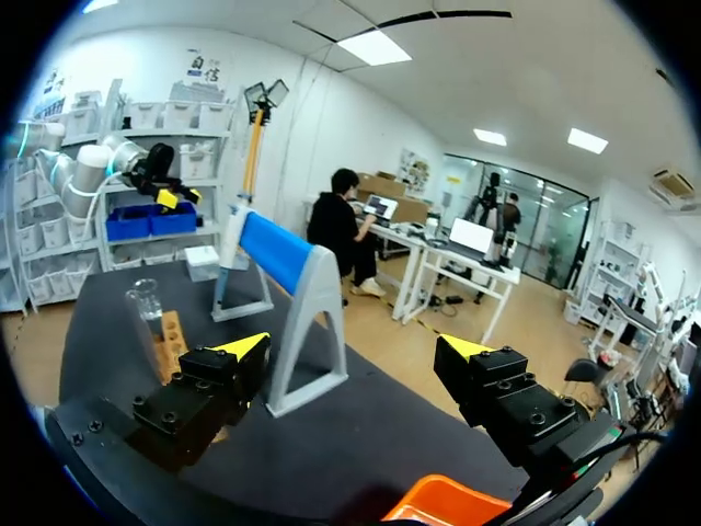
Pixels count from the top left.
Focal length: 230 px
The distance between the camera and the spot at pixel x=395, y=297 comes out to 2.45 metres.
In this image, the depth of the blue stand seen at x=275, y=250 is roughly 0.31 metres.
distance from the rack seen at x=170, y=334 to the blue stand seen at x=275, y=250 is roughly 0.24 metres
